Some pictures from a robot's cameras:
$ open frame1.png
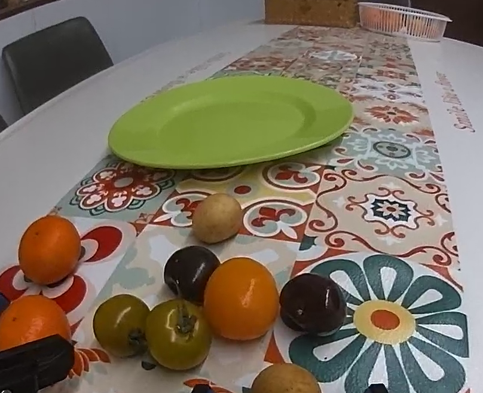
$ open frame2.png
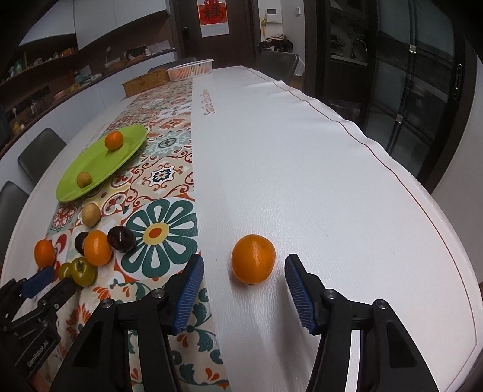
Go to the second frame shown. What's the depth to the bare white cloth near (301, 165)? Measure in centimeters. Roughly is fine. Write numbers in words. twenty-one centimetres
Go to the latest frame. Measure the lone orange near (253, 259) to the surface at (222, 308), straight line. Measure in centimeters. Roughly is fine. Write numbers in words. four centimetres
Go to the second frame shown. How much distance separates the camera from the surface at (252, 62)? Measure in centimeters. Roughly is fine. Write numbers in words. one hundred eighty-six centimetres
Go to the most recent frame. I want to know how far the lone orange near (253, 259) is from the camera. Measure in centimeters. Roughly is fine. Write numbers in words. twelve centimetres
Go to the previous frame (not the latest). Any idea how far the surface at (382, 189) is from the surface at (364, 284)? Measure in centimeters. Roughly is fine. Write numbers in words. nine centimetres
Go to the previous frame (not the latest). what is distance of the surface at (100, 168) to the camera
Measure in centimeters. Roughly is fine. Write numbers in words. thirty-two centimetres
